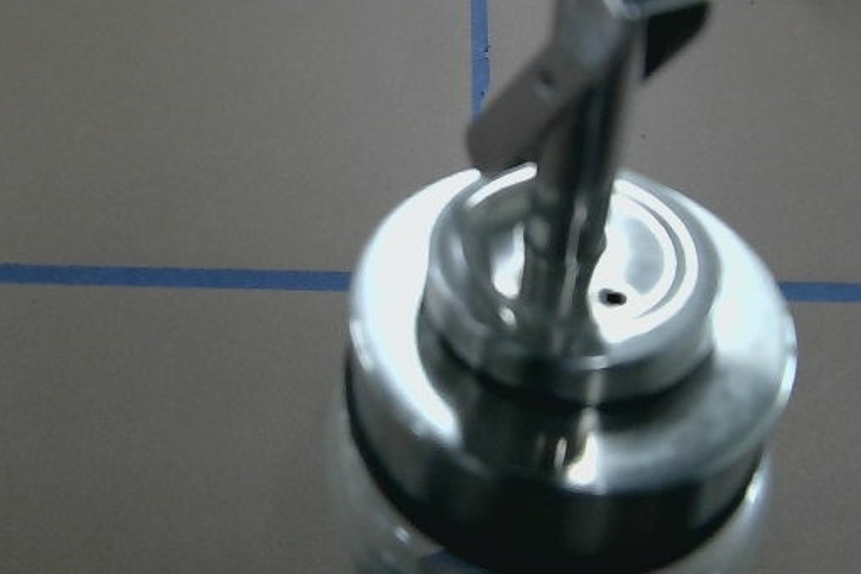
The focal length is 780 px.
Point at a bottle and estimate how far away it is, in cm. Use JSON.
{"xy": [573, 353], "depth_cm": 7.7}
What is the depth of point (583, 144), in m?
0.075
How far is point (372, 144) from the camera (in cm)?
37.6
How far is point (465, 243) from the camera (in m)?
0.087
